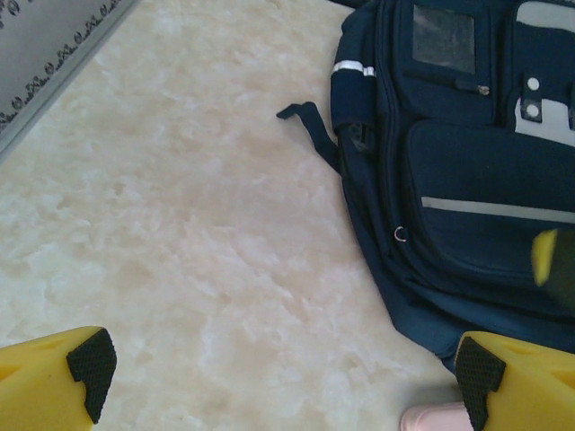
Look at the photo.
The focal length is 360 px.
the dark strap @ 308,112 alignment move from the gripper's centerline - Right by 2.5 centimeters; up by 0.8 centimeters.
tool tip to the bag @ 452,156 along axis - 24.9 centimeters.
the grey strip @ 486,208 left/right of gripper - Right.
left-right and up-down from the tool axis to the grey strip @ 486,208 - Right by 17.5 centimeters; down by 5.4 centimeters.
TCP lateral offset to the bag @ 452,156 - Right by 15.5 centimeters.
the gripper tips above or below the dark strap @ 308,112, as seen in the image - Below.
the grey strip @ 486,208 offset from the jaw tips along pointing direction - 20.9 centimeters.
